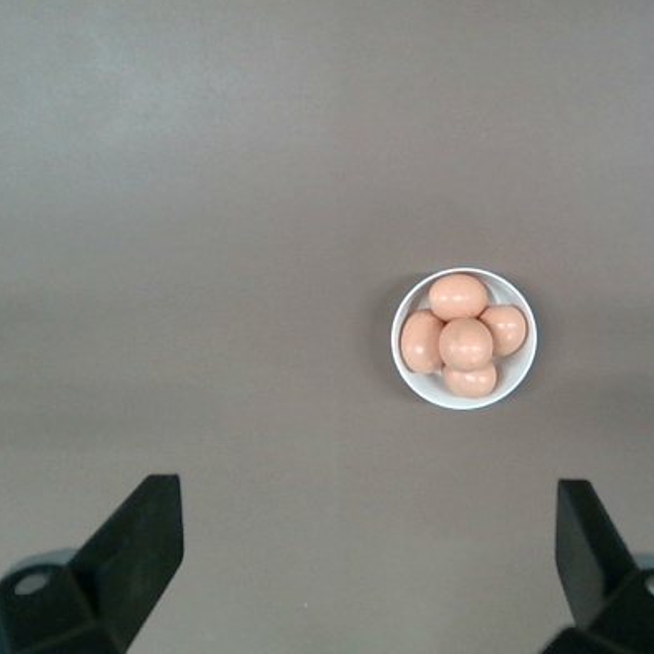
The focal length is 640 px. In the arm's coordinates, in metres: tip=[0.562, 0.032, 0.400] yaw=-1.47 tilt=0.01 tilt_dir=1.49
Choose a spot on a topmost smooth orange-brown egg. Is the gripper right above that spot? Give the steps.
Topmost smooth orange-brown egg: pixel (454, 294)
Spot straight below the gripper: (404, 276)
Error right in the image ~ 0.041 m
Error up in the image ~ -0.009 m
Image right, in the arm's axes = (cos(yaw), sin(yaw)) = (cos(-1.47), sin(-1.47)) = (0.101, -0.995)
Image up, in the arm's axes = (-sin(yaw), cos(yaw)) = (0.995, 0.101)
Move = error right * image right + error up * image up = 0.041 * (0.101, -0.995) + (-0.009) * (0.995, 0.101) = (-0.005, -0.042) m
New position = tip + move = (0.562, 0.032) + (-0.005, -0.042) = (0.557, -0.010) m
Distance to move = sqrt((-0.005)**2 + (-0.042)**2) = 0.042 m
Lined up (within 0.02 m)? 0.042 >= 0.02, so no
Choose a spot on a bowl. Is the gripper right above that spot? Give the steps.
Bowl: pixel (514, 365)
Spot straight below the gripper: (404, 276)
Error right in the image ~ 0.091 m
Error up in the image ~ -0.071 m
Image right, in the arm's axes = (cos(yaw), sin(yaw)) = (cos(-1.47), sin(-1.47)) = (0.101, -0.995)
Image up, in the arm's axes = (-sin(yaw), cos(yaw)) = (0.995, 0.101)
Move = error right * image right + error up * image up = 0.091 * (0.101, -0.995) + (-0.071) * (0.995, 0.101) = (-0.061, -0.098) m
New position = tip + move = (0.562, 0.032) + (-0.061, -0.098) = (0.501, -0.066) m
Distance to move = sqrt((-0.061)**2 + (-0.098)**2) = 0.115 m
Lined up (within 0.02 m)? 0.115 >= 0.02, so no
